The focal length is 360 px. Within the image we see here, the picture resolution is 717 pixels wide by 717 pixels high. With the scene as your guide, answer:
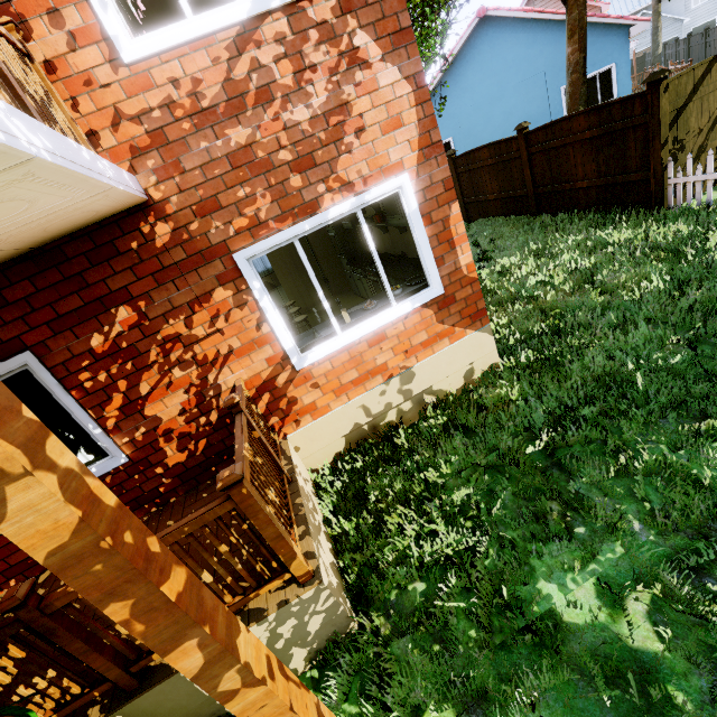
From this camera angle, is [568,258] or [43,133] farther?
[568,258]

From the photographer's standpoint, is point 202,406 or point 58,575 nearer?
point 58,575

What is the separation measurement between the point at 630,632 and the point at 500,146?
447 inches

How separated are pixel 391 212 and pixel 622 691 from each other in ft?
16.9

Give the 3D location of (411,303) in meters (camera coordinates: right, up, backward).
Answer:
(0.64, 0.66, -4.29)

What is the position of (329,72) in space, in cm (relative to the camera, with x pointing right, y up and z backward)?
(-26, 264, -330)

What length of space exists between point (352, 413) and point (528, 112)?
19347 millimetres

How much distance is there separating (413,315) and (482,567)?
2.67 meters

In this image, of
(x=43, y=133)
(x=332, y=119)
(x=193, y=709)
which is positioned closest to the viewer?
(x=43, y=133)

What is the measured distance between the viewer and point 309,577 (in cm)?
258

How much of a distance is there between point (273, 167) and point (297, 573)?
11.4 feet

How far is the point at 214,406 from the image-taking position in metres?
3.95

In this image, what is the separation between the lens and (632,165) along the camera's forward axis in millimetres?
7344

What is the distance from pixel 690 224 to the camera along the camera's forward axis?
629cm

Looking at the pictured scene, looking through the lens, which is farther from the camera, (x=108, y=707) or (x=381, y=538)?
(x=381, y=538)

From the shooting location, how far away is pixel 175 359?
12.0ft

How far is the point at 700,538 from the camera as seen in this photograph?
2545 mm

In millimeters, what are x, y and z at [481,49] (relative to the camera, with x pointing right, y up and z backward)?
(5625, 14152, -16438)

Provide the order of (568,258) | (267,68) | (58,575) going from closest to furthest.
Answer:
(58,575), (267,68), (568,258)

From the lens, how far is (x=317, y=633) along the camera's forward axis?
271 centimetres

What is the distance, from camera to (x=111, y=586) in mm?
1079

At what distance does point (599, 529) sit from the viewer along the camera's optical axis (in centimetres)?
285

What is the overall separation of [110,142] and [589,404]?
17.1 feet
